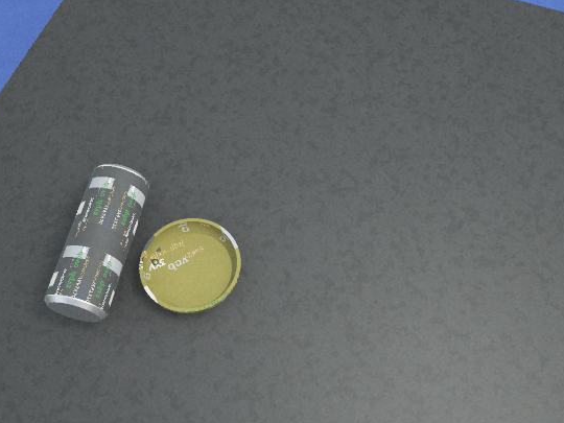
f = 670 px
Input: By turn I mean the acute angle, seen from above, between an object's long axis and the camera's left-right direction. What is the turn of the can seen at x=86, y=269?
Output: 78 deg.
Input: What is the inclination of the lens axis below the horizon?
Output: 63 deg.
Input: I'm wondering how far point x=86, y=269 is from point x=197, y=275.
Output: 9.9 cm.
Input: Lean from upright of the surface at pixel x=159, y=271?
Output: 90 deg.
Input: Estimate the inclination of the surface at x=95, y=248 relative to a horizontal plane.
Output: 19 deg.
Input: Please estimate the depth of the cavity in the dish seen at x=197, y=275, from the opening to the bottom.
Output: 1.4 cm.
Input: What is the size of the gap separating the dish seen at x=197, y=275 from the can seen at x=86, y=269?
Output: 1.2 cm.
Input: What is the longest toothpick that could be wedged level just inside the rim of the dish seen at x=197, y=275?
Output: 8.3 cm.
